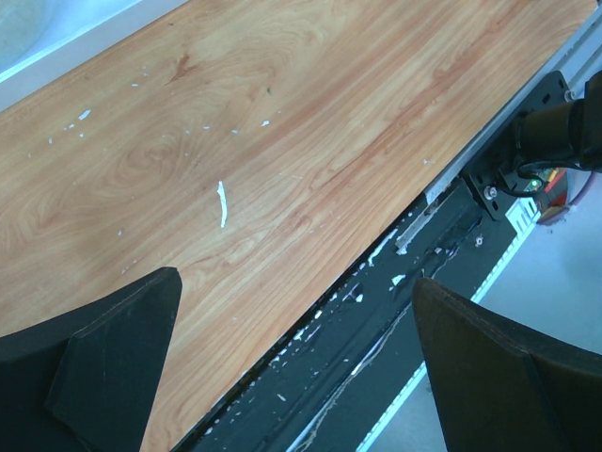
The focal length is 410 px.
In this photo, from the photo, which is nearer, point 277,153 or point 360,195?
point 277,153

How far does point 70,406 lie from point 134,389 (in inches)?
1.28

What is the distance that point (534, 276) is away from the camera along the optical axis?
46.4 centimetres

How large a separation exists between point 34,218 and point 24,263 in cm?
2.8

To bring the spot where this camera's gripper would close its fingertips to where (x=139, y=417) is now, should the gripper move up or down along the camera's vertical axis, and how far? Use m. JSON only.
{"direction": "down", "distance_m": 0.035}

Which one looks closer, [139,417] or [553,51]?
[139,417]

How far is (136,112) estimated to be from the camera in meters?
0.27

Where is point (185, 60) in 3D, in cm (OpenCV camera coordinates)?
(-8.2, -11.7, 28.7)

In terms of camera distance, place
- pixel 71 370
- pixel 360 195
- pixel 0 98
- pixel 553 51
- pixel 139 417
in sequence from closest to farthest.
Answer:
1. pixel 71 370
2. pixel 139 417
3. pixel 0 98
4. pixel 360 195
5. pixel 553 51

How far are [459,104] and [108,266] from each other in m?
0.35

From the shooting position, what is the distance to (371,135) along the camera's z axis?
36.1 cm

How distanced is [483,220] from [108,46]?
368mm

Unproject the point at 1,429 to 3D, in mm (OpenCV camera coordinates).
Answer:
(-47, 32, 62)

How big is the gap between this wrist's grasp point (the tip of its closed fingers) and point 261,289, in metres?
0.17

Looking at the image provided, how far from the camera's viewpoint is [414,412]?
380 mm

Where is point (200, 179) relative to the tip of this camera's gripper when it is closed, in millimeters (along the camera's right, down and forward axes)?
(-70, -54, 143)

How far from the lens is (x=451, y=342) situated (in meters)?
0.11

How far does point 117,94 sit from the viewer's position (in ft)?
0.88

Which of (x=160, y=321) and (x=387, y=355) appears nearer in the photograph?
(x=160, y=321)

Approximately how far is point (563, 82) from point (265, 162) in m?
0.39

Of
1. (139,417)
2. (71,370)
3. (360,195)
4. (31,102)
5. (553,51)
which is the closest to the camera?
(71,370)

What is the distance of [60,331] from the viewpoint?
0.09 metres

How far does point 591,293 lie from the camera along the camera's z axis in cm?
51.5

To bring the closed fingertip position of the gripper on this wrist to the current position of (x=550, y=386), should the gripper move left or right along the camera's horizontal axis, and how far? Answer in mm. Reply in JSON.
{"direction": "right", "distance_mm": 44}

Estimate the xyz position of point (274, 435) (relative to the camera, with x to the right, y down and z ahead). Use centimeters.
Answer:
(-2.1, 16.5, 31.7)

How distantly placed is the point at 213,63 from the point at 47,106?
114 mm

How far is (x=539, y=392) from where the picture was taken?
0.230 feet
